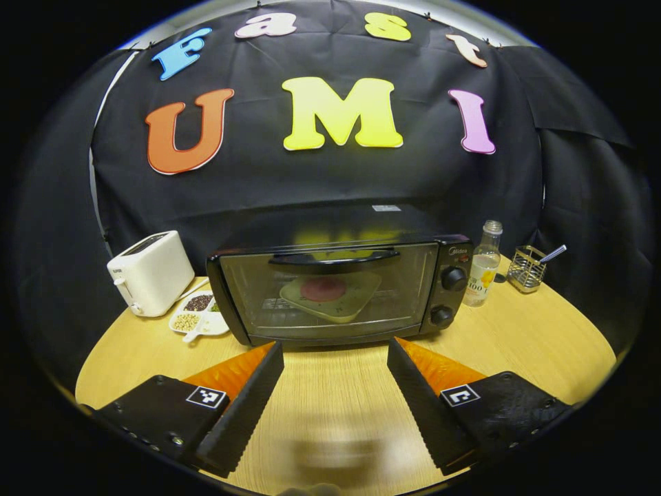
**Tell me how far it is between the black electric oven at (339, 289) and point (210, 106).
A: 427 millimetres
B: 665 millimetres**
B

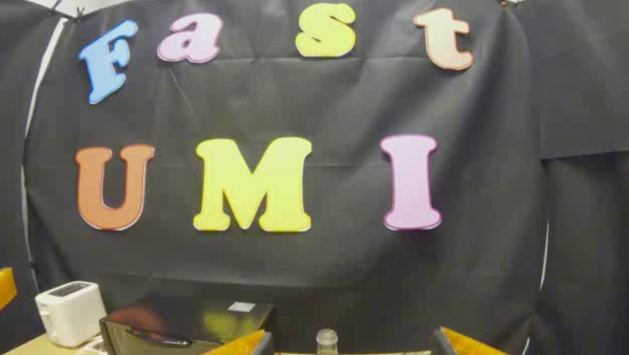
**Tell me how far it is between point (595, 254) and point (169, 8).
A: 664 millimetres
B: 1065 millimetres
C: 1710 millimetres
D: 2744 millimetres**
C

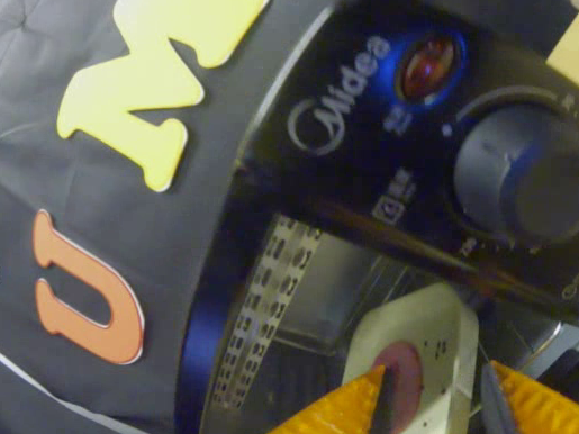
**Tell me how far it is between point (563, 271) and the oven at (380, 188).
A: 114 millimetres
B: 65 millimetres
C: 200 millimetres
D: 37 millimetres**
B

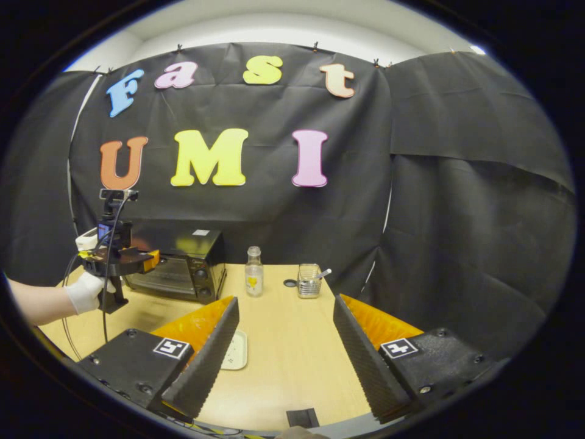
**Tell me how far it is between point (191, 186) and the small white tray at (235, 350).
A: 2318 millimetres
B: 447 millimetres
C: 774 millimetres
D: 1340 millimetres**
C

